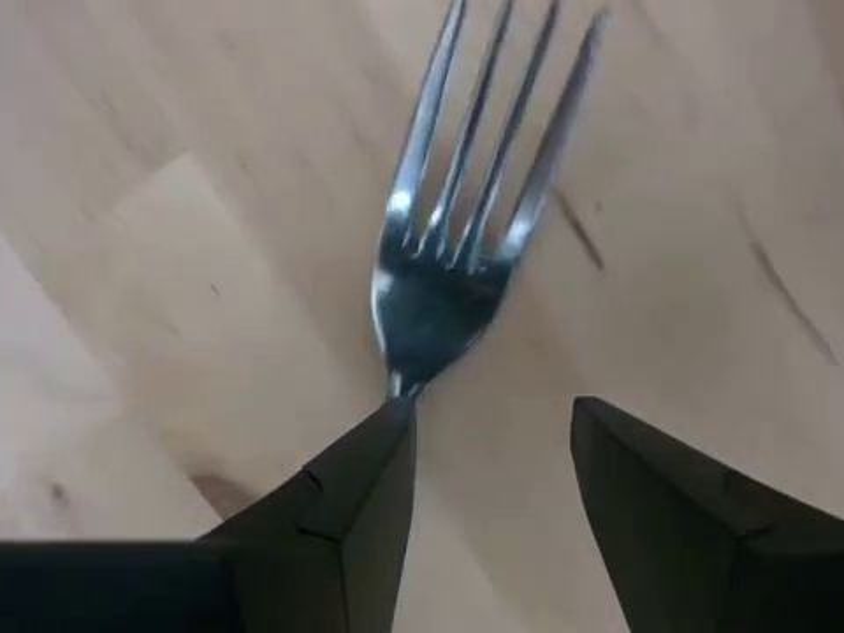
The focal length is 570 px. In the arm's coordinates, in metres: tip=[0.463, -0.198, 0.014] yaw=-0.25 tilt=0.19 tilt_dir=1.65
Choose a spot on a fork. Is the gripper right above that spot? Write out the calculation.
Fork: pixel (438, 308)
Where the gripper would land: (490, 394)
Error right in the picture ≈ -0.011 m
Error up in the picture ≈ 0.019 m
Picture right, in the arm's axes = (cos(yaw), sin(yaw)) = (cos(-0.25), sin(-0.25)) = (0.969, -0.247)
Picture up, in the arm's axes = (-sin(yaw), cos(yaw)) = (0.247, 0.969)
Move = error right * picture right + error up * picture up = -0.011 * (0.969, -0.247) + 0.019 * (0.247, 0.969) = (-0.006, 0.021) m
Target = tip + move = (0.463, -0.198) + (-0.006, 0.021) = (0.457, -0.177) m
Distance to move = sqrt((-0.006)^2 + 0.021^2) = 0.022 m
Lined up (within 0.02 m)? 0.022 >= 0.02, so no
